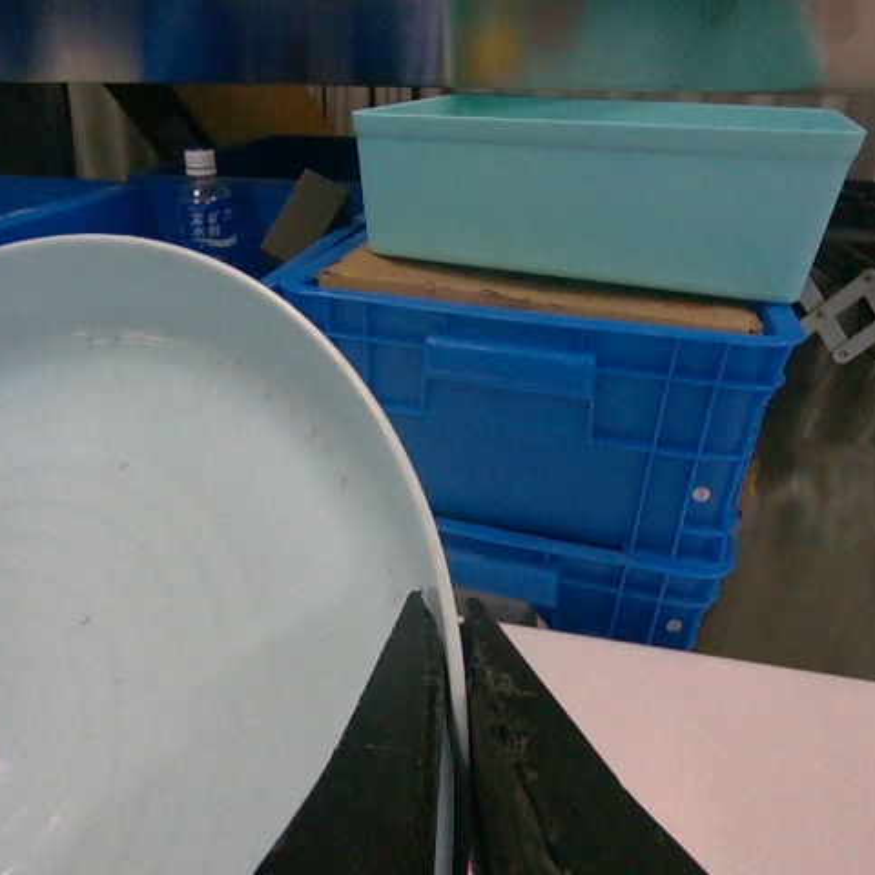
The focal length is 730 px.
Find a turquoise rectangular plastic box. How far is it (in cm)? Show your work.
Position in the image: (700, 199)
Edge pixels: (363, 185), (831, 207)
Apparent size = sqrt((831 - 363)^2 + (207 - 185)^2) = 469 px
True size ≈ 29.9 cm
Depth = focal length * true size / apparent size = 730 * 29.9 / 469 = 46.5 cm
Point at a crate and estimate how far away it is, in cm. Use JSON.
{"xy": [600, 432], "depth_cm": 45.9}
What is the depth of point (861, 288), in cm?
121.3
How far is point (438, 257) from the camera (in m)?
0.533
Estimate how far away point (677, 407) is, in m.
0.437
